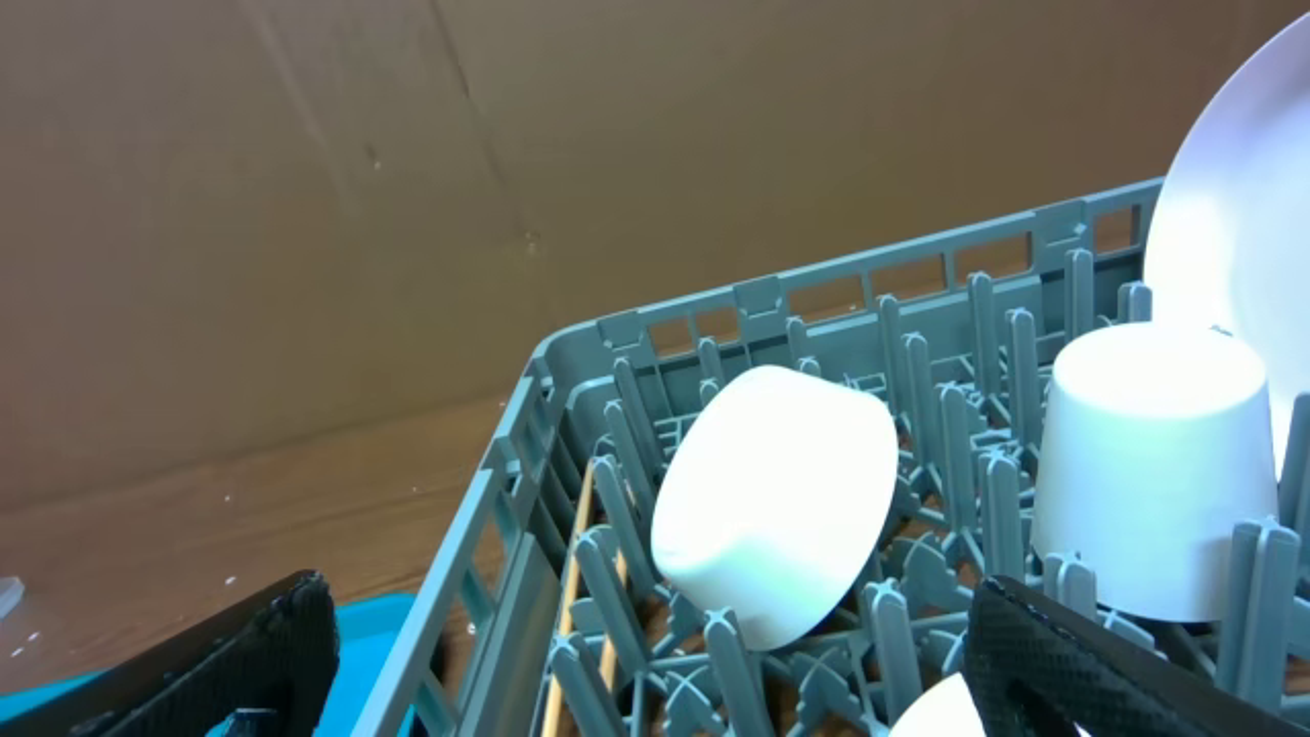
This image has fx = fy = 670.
The span of the cup along its longest direction is 10.2 centimetres.
The estimated distance from the cup seen at (x=1147, y=471) to the white bowl seen at (x=778, y=502) is 11.6 centimetres.
